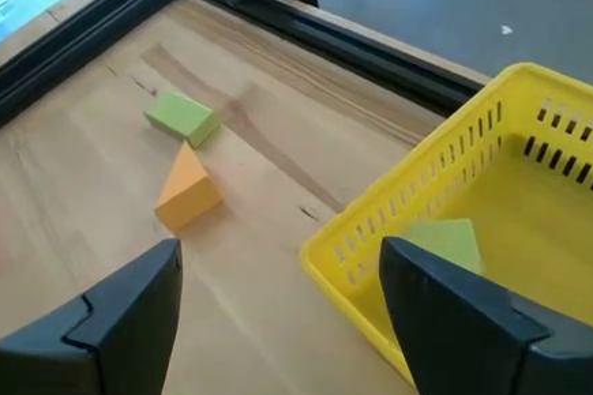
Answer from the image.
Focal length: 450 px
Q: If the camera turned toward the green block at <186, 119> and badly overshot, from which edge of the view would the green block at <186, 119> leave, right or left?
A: Right
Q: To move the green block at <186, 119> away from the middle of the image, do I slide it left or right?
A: Left
